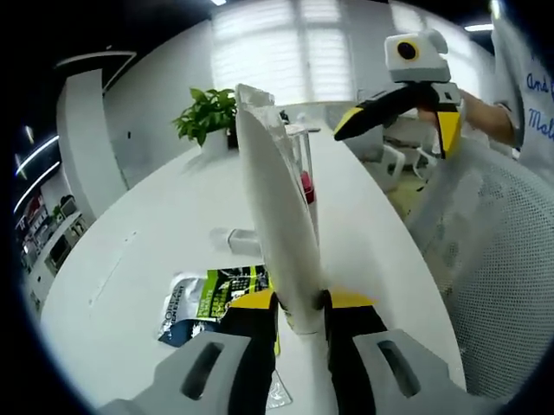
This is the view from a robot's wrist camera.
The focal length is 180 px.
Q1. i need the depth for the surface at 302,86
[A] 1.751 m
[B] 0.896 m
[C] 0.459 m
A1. [A]

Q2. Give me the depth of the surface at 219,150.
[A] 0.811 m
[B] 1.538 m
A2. [A]

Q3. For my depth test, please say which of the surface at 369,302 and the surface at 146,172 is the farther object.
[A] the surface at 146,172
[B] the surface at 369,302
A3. [A]

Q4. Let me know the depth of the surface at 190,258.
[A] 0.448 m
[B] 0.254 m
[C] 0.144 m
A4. [B]

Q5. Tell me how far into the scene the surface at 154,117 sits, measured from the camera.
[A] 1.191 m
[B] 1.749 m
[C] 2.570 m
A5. [B]

